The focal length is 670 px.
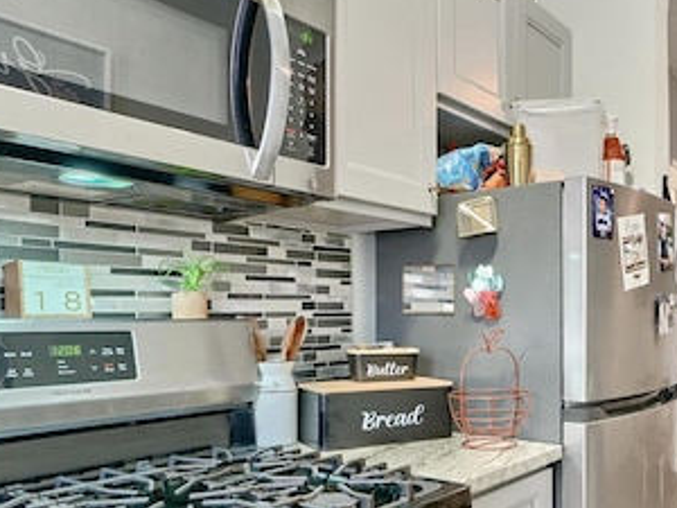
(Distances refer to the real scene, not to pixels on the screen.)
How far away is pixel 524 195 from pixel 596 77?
2.89 feet

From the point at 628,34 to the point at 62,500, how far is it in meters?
1.96

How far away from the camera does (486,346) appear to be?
154cm

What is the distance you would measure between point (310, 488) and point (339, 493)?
0.22 feet

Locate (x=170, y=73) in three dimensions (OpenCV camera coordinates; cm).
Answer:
(-25, -28, 117)

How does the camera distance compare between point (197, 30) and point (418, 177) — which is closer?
point (197, 30)

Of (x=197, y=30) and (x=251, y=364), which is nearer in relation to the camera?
(x=197, y=30)

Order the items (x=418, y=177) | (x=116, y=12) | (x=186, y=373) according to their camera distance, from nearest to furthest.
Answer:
(x=116, y=12) → (x=186, y=373) → (x=418, y=177)

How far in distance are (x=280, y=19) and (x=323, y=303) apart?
2.60ft

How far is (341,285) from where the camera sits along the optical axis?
6.07 ft

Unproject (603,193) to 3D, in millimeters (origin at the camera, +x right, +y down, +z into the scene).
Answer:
(595, -140, 1417)

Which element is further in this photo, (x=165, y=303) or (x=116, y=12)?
(x=165, y=303)

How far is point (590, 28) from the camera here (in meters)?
2.16

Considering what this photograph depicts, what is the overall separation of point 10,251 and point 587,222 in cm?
109

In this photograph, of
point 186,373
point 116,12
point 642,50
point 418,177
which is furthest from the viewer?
point 642,50

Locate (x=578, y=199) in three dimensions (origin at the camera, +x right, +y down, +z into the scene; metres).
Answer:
(0.53, -0.12, 1.39)

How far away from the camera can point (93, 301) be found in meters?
1.38

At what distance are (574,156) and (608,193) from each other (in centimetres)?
32

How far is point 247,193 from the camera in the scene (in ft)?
4.41

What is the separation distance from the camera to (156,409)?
1.30m

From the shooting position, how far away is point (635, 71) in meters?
2.01

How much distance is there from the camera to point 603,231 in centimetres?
140

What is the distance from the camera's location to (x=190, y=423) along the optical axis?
1.37 meters
